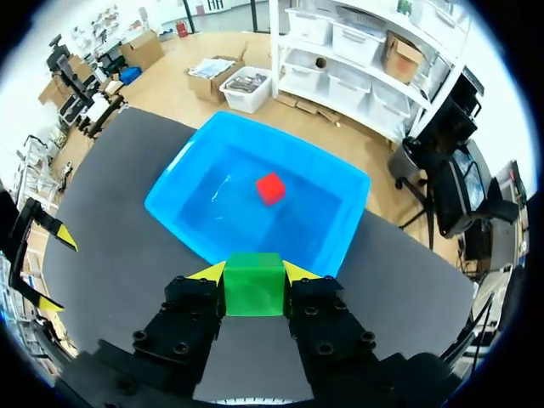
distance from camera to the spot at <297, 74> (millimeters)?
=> 1029mm
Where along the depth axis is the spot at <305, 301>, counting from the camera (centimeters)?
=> 7.2cm
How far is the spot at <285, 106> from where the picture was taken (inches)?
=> 51.0in
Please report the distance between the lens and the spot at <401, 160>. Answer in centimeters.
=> 88.8cm
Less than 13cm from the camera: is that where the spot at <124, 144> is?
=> No
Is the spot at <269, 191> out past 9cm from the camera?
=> Yes
